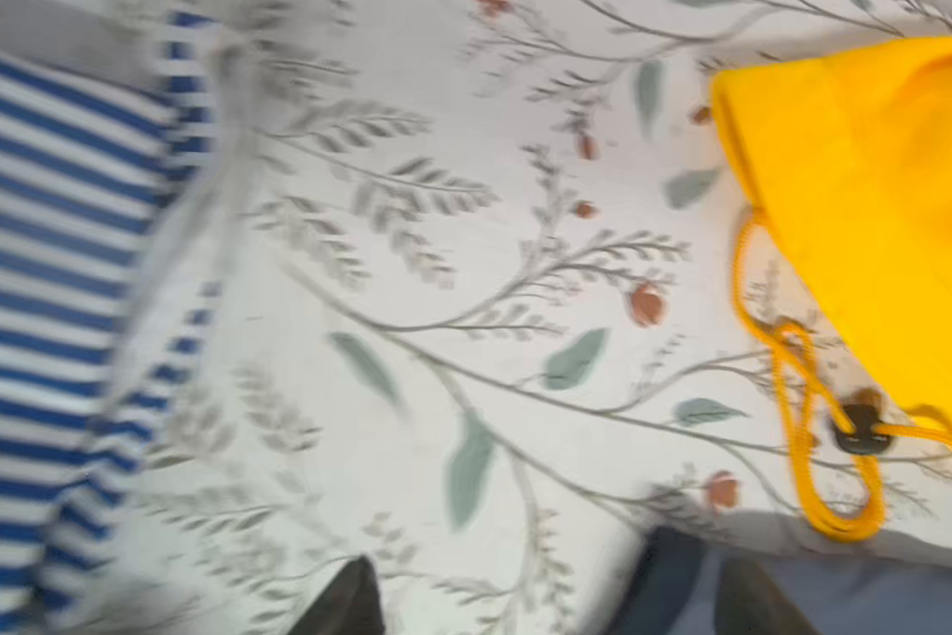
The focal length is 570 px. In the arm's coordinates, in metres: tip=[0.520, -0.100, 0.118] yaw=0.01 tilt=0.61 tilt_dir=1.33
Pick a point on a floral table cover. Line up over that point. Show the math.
Floral table cover: pixel (481, 387)
Going straight down, the gripper lands at: (499, 458)
Gap right in the image ≈ -0.007 m
Gap up in the image ≈ 0.024 m
Image right, in the arm's axes = (cos(yaw), sin(yaw)) = (cos(0.01), sin(0.01)) = (1.000, 0.010)
Image up, in the arm's axes = (-sin(yaw), cos(yaw)) = (-0.010, 1.000)
Move = gap right × image right + gap up × image up = -0.007 × (1.000, 0.010) + 0.024 × (-0.010, 1.000) = (-0.007, 0.024) m
Target = tip + move = (0.520, -0.100) + (-0.007, 0.024) = (0.513, -0.076) m
Length of the move = √((-0.007)² + 0.024²) = 0.025 m
Already lined up (within 0.02 m)? 0.025 ≥ 0.02, so no
